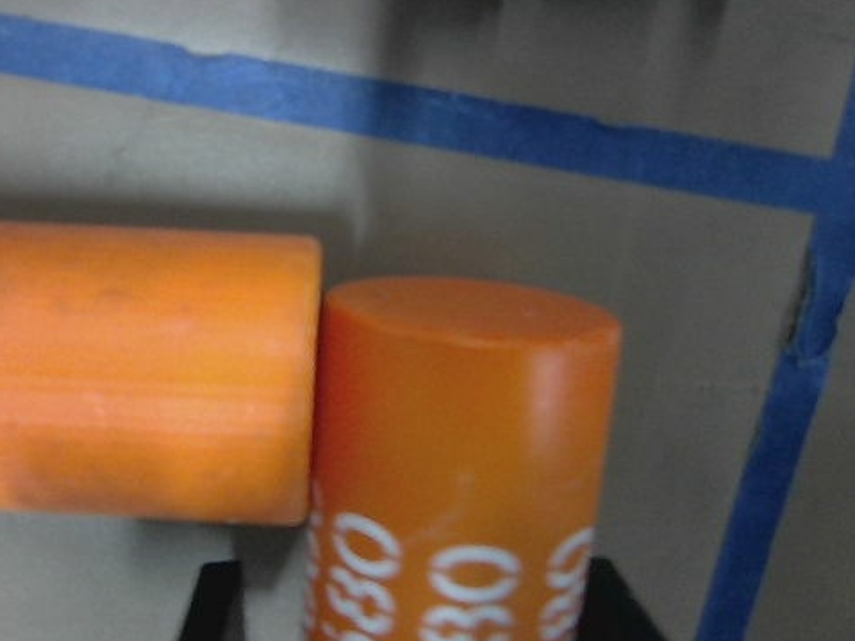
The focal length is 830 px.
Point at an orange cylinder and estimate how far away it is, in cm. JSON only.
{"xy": [464, 391], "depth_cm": 10.6}
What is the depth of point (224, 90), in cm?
14.9
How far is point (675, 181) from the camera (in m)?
0.152
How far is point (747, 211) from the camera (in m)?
0.153
